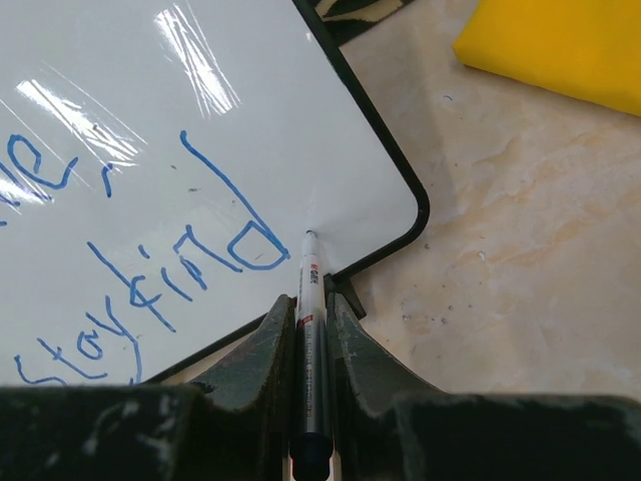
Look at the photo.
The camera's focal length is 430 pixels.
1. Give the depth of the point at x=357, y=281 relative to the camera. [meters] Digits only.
0.258
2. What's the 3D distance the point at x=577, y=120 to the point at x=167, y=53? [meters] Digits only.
0.211
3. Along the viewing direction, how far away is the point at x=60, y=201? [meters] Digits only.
0.215
